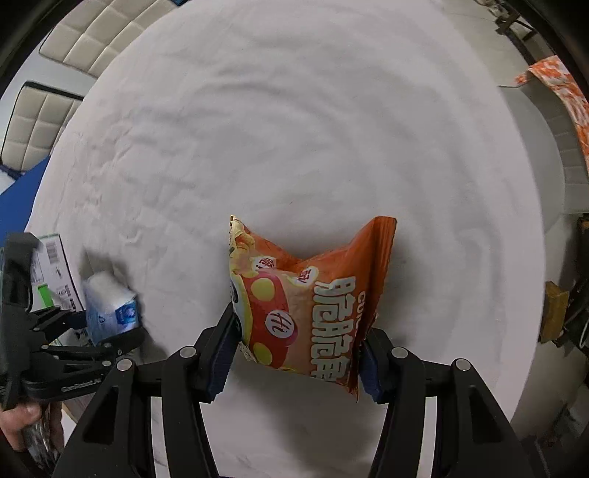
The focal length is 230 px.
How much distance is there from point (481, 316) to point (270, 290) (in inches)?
5.56

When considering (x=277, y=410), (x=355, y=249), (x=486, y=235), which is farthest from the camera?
(x=277, y=410)

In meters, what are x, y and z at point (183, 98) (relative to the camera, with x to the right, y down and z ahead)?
(-0.075, -0.103, 0.116)

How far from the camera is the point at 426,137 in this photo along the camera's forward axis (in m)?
0.10

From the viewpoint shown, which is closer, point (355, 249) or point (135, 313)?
point (355, 249)

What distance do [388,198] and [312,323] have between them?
7.5 cm

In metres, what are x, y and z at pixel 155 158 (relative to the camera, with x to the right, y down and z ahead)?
(-0.098, -0.065, 0.130)

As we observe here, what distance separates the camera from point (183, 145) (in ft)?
0.41

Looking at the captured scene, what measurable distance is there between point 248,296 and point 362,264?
4.5 cm

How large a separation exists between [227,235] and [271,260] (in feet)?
0.14

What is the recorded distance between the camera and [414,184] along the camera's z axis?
105 mm

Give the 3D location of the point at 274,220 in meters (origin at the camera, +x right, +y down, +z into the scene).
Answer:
(-0.010, -0.016, 0.123)

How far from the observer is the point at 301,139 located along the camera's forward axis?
11.1 cm

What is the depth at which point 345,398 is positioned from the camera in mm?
140

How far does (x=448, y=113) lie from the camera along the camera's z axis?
0.09 meters

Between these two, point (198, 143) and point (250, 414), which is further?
point (250, 414)

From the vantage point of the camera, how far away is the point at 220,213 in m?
0.13

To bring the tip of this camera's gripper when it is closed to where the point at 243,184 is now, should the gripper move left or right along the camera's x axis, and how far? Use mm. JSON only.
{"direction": "left", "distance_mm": 29}

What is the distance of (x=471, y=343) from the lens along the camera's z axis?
0.369 feet

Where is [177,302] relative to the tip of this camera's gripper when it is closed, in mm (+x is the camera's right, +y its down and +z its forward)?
(-87, 3, 21)

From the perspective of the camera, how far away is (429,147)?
99mm

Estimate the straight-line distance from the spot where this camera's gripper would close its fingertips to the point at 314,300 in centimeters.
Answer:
5.6

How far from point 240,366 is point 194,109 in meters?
0.18

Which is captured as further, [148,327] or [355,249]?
[148,327]

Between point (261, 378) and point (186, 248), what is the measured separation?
0.359 feet

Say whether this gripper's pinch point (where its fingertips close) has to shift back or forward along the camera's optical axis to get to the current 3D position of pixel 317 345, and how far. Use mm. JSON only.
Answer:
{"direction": "back", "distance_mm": 47}

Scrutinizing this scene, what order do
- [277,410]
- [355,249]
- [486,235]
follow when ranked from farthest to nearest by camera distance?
[277,410]
[486,235]
[355,249]
